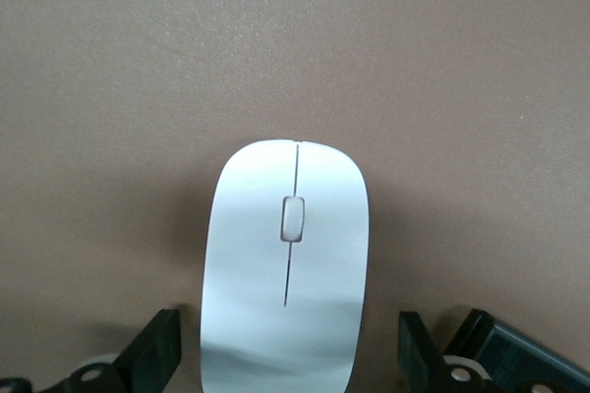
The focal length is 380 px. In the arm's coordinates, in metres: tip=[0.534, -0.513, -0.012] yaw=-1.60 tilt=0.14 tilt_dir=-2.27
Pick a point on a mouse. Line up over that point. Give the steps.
Mouse: at (286, 272)
Where the gripper would land: (289, 321)
Offset right in the image ≈ -0.001 m
Offset up in the image ≈ 0.029 m
Image right, in the arm's axes = (cos(yaw), sin(yaw)) = (cos(-1.60), sin(-1.60)) = (-0.029, -1.000)
Image up, in the arm's axes = (-sin(yaw), cos(yaw)) = (1.000, -0.029)
Move = offset right · image right + offset up · image up = -0.001 · (-0.029, -1.000) + 0.029 · (1.000, -0.029) = (0.029, 0.000) m
Goal = tip + move = (0.534, -0.513) + (0.029, 0.000) = (0.563, -0.513) m
Distance to move = √(0.029² + 0.000²) = 0.029 m
Lined up before the move (within 0.02 m)? 0.029 ≥ 0.02, so no
